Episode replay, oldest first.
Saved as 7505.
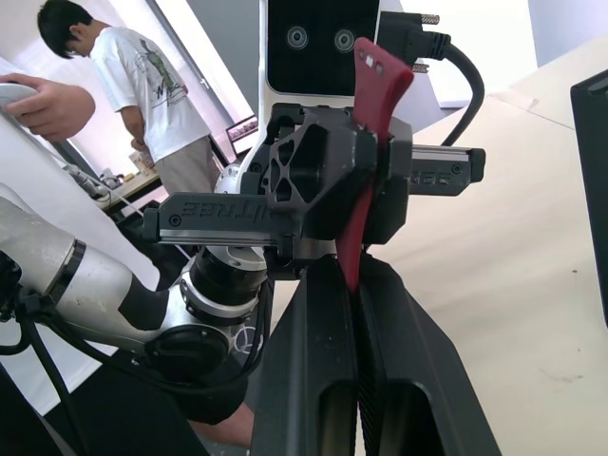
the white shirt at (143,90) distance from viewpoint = 130cm.
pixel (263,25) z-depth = 14cm.
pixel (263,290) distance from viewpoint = 31cm.
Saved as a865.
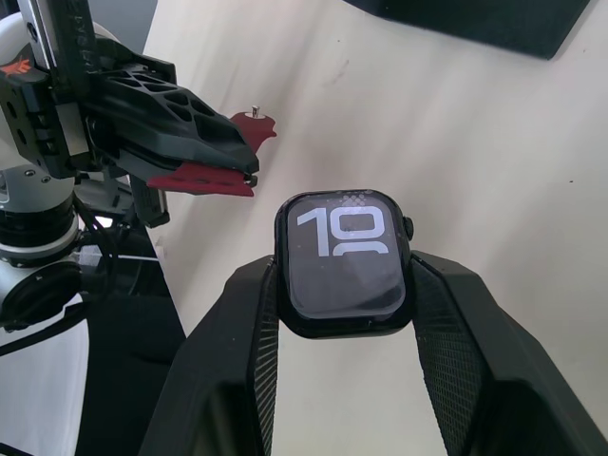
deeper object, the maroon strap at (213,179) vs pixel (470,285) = The maroon strap at (213,179).
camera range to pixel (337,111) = 20cm.
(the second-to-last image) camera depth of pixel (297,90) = 14cm.
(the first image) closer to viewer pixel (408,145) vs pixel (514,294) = Pixel (408,145).
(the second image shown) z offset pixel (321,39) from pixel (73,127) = 9cm.
